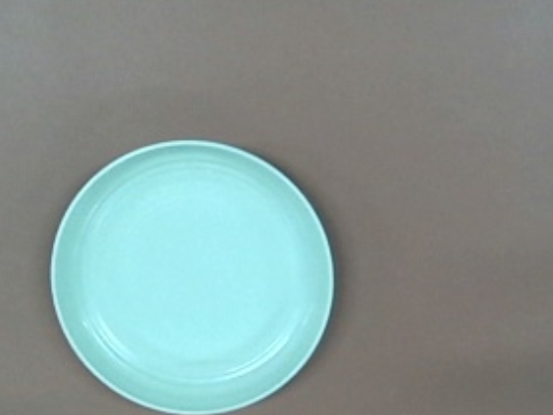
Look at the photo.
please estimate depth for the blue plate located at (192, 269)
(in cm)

55.6

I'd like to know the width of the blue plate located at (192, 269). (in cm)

19.7

